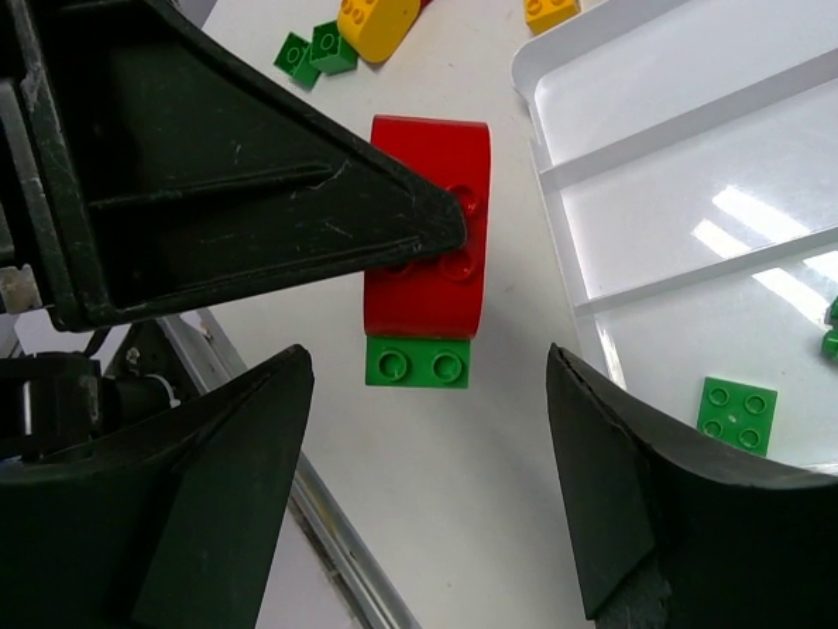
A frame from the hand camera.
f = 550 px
which way does the yellow round lego at (381, 7) move in the image to get to the white tray at (720, 143), up or down?

down

With respect to the camera, is the yellow round lego at (381, 7) moved farther or closer when it's brought to the small green square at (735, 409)?

closer

Horizontally speaking, does the small green square need to move left or right to be in the middle of the image?

left

In this wrist-camera shot, is the yellow round lego at (381, 7) to the right or the left of the white tray at (720, 143)?

left

Assuming the small green square stays put, should the yellow round lego at (381, 7) be carried down or up in the picture to reach it?

down

